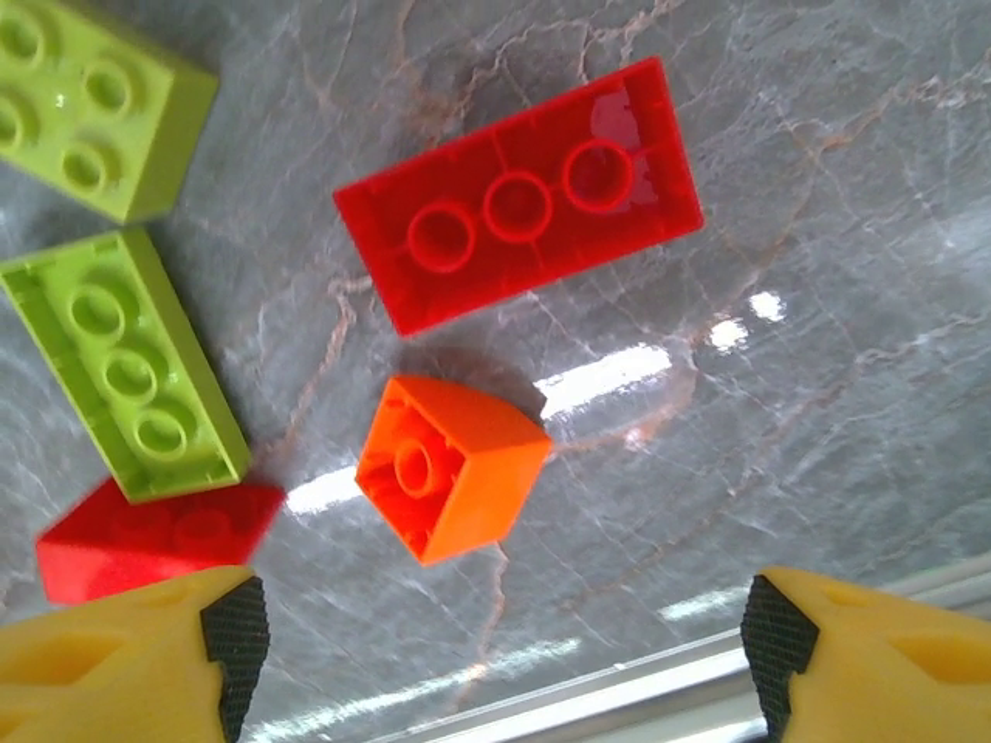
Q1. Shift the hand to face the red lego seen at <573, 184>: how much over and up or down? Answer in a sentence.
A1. For the TCP to aim directly at the red lego seen at <573, 184>, the required in-plane correction is 1.3 centimeters right and 5.3 centimeters up.

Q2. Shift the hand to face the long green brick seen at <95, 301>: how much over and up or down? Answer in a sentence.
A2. For the TCP to aim directly at the long green brick seen at <95, 301>, the required in-plane correction is 9.4 centimeters left and 2.5 centimeters up.

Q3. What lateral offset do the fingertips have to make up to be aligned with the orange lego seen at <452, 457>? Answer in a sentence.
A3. Measured sideways from the fingers, the position of the orange lego seen at <452, 457> is 1.1 centimeters left.

